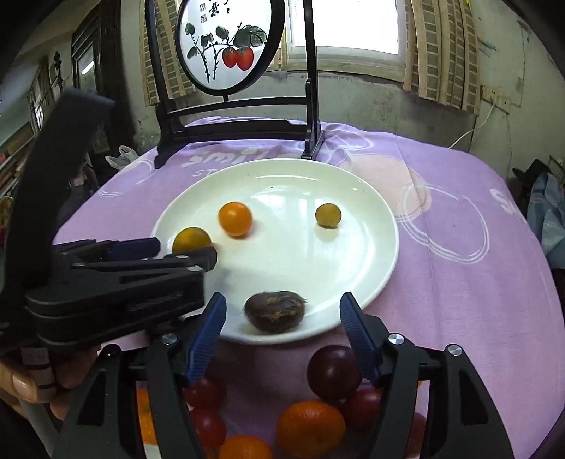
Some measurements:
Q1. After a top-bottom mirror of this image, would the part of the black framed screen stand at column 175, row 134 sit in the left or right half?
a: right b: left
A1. b

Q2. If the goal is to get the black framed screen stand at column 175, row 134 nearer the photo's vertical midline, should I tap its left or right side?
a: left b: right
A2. a

